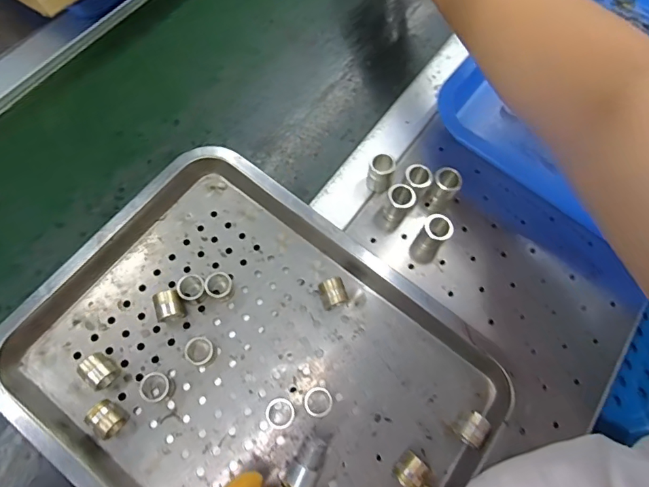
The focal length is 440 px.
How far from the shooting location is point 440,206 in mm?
395

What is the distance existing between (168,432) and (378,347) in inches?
6.61

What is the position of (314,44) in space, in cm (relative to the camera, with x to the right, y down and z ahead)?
(-1.0, -21.5, 47.2)

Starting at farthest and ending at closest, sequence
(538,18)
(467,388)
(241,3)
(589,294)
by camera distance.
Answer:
(241,3) → (589,294) → (467,388) → (538,18)

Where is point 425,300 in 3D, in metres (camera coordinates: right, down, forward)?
(0.080, 0.045, 0.345)

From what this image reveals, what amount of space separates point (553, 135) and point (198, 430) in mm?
324

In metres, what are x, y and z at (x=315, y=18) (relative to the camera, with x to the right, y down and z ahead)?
(-0.010, -0.251, 0.486)

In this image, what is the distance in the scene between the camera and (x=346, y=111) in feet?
1.440

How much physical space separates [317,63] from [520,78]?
0.744 feet

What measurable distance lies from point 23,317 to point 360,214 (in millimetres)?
274

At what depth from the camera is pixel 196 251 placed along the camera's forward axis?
1.190ft

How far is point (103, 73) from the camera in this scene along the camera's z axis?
442 millimetres

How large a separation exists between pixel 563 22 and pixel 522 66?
3.3cm

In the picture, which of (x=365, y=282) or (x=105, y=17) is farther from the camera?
(x=105, y=17)

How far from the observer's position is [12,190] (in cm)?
38.3

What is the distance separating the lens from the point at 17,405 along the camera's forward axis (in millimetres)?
303

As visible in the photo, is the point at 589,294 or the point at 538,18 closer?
the point at 538,18

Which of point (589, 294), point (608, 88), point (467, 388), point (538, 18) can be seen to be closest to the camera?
point (608, 88)

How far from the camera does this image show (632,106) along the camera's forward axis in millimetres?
247

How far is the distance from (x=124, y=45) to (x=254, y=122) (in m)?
0.170

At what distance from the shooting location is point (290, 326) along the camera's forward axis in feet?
1.143

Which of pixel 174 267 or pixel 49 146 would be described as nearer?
pixel 174 267

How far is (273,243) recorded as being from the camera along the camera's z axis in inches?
14.53
